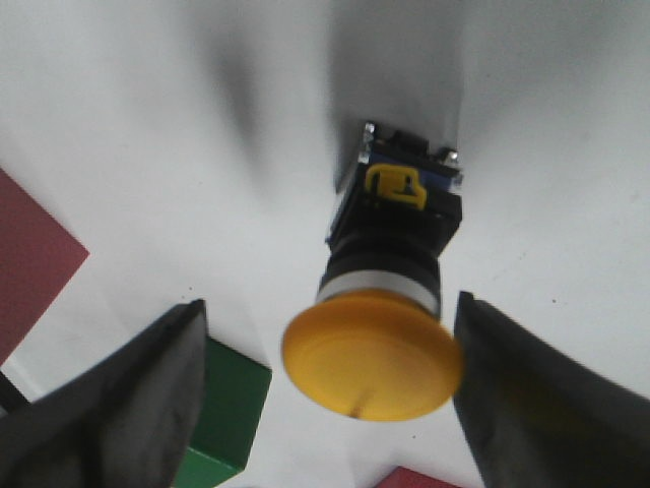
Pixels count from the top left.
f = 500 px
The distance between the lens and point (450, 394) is 100 mm.
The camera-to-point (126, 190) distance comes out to 183 mm.
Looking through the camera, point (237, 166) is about 166 mm away.
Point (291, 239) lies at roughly 183 mm from the camera.
